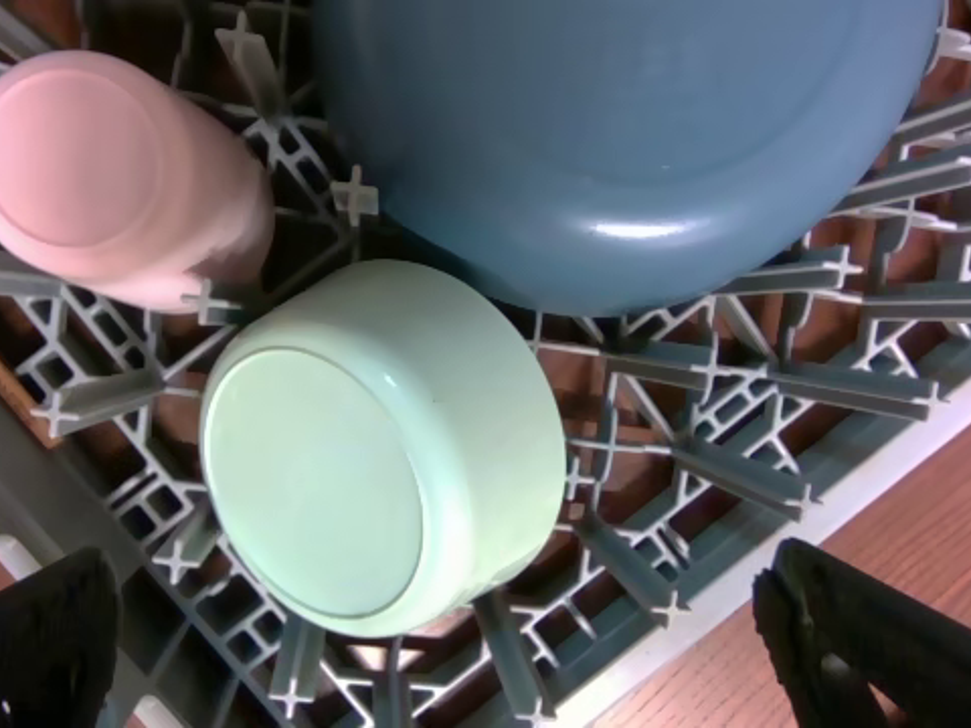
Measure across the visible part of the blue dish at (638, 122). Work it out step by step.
True size ~ 15.9 cm
Opposite edges: (357, 158), (872, 158)
Size in the image = 872 - 357 = 515 px
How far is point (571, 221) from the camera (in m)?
0.191
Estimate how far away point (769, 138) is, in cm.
19.0
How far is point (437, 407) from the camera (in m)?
0.166
